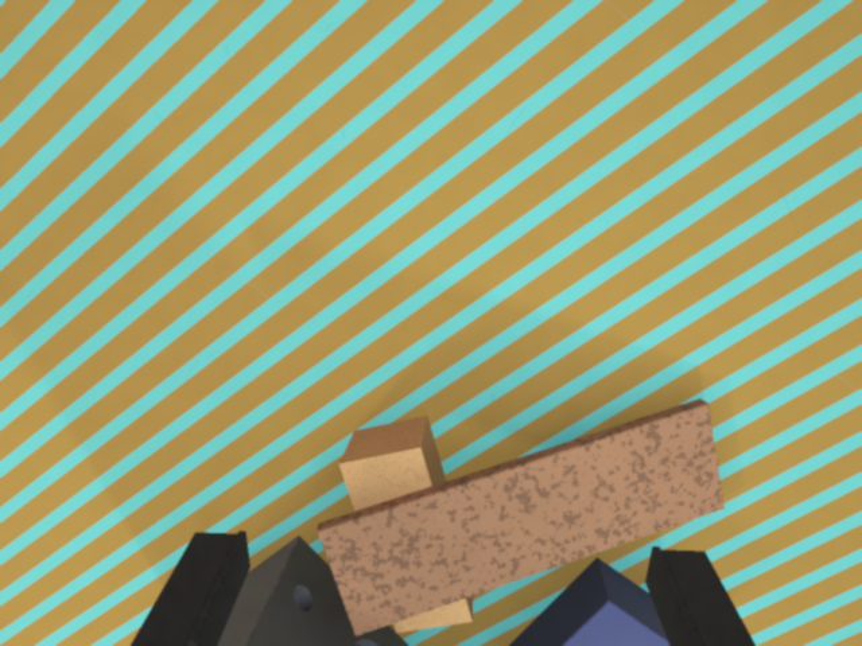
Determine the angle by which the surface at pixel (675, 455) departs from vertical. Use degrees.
76 degrees
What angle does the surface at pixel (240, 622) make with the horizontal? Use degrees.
90 degrees
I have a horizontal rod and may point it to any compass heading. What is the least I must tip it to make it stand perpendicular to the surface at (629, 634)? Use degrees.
90 degrees
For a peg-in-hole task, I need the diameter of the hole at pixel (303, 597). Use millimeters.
10 mm
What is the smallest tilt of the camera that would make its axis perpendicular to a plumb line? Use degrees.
73 degrees
